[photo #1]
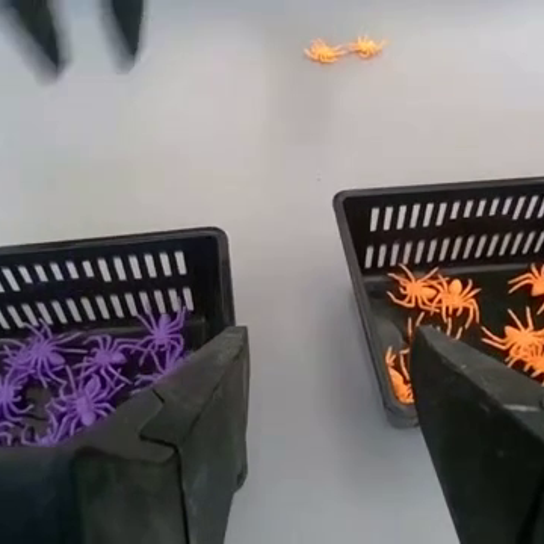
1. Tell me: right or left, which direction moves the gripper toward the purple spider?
Left
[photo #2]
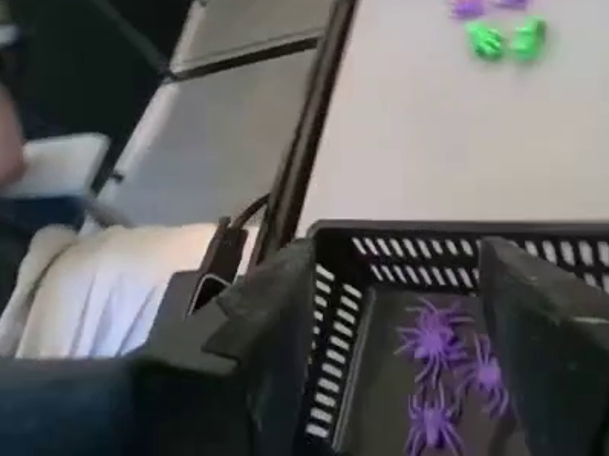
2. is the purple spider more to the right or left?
Right
